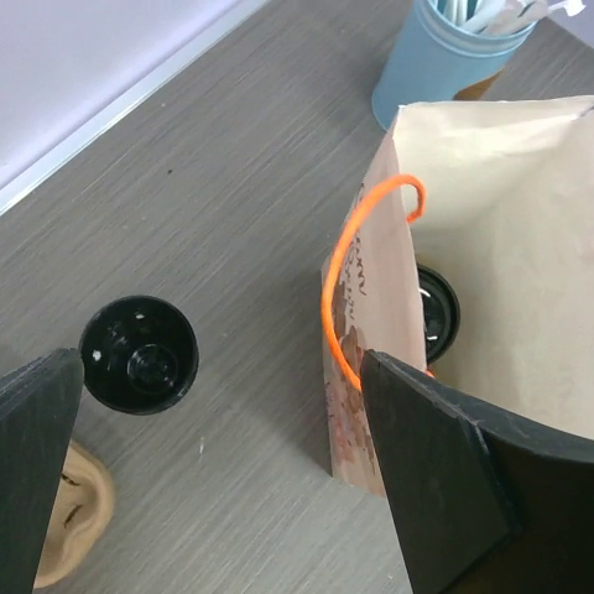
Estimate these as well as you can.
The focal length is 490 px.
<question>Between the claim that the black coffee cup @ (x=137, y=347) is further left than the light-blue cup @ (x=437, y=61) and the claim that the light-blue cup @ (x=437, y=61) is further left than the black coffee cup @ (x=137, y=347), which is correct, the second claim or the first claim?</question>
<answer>The first claim.</answer>
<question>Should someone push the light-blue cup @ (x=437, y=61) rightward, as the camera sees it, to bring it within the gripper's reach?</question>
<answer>No.</answer>
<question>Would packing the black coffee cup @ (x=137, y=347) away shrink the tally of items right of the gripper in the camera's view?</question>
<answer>No.</answer>
